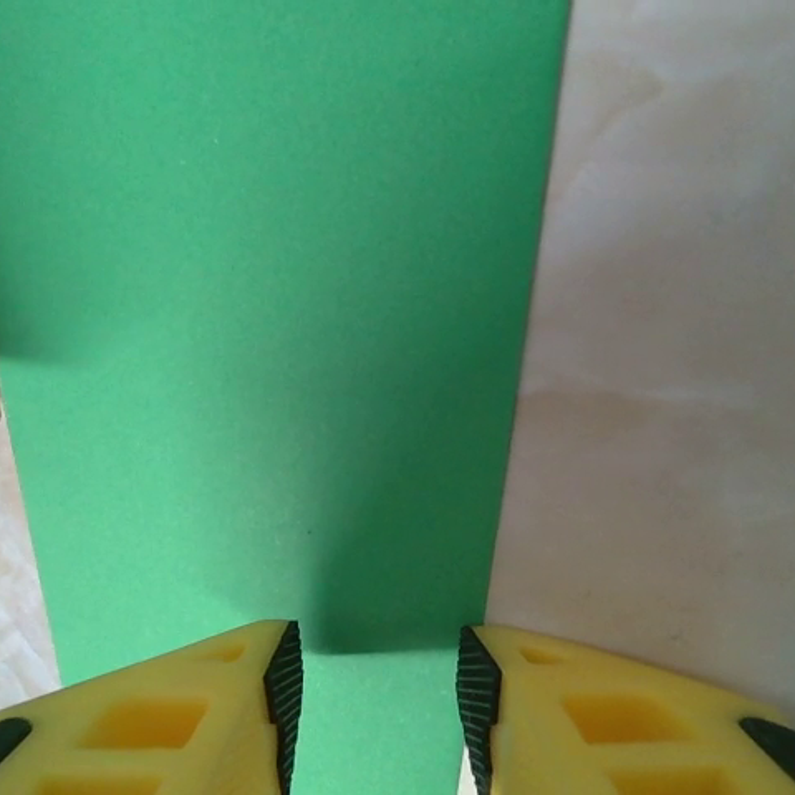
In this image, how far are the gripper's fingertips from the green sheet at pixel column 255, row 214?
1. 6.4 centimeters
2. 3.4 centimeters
1
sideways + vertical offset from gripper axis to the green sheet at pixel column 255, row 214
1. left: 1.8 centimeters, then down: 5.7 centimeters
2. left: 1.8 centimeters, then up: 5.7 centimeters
2
